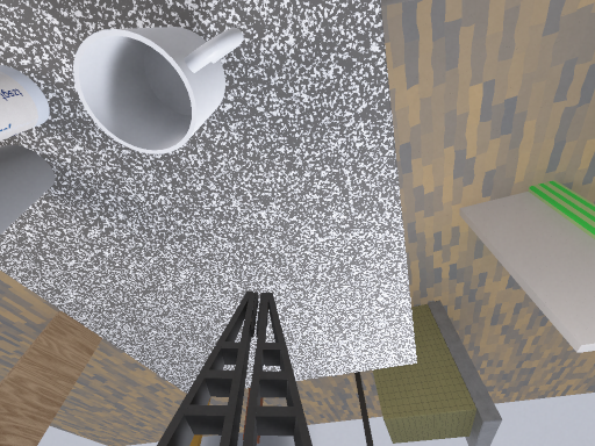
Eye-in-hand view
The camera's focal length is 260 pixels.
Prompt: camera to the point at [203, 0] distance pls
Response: 8 inches

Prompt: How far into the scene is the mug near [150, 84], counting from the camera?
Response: 10 inches

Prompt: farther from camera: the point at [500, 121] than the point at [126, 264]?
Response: yes

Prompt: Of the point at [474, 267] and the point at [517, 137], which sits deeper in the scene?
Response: the point at [474, 267]

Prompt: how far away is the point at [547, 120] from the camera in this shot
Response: 46 inches

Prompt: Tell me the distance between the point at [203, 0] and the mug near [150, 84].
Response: 3 inches

